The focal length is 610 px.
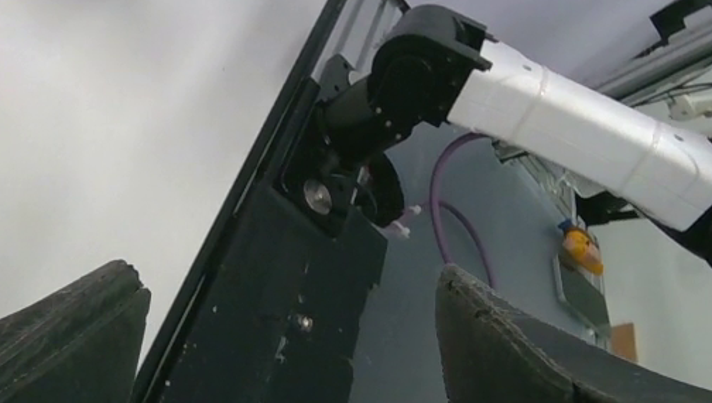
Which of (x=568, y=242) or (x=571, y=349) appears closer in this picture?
(x=571, y=349)

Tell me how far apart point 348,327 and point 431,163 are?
0.266 meters

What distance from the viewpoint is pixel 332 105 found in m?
0.511

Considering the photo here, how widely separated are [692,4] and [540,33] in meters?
0.164

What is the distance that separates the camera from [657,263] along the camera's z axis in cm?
265.8

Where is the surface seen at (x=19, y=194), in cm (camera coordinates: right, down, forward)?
(-17.6, -0.4, 30.5)

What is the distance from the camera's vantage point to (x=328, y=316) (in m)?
0.451

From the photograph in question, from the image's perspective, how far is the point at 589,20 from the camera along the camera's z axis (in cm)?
74.0

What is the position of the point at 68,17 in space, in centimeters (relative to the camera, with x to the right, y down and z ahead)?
(-18.2, -11.6, 37.1)

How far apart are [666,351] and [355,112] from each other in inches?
92.14

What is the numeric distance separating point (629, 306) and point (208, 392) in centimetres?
258.6

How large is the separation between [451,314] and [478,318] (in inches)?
0.77

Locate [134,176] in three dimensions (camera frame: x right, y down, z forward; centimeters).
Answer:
(-13.7, -1.6, 36.7)

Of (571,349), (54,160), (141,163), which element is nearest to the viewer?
(571,349)

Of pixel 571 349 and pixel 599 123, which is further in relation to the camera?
pixel 599 123

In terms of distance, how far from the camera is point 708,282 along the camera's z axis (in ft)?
8.126

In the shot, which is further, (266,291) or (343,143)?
(343,143)

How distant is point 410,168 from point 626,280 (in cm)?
235.8

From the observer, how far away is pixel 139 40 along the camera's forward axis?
411 mm

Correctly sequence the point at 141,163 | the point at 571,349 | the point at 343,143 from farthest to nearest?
the point at 343,143 → the point at 141,163 → the point at 571,349

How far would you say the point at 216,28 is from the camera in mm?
479

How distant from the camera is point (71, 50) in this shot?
365 millimetres

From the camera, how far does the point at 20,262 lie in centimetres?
29.3
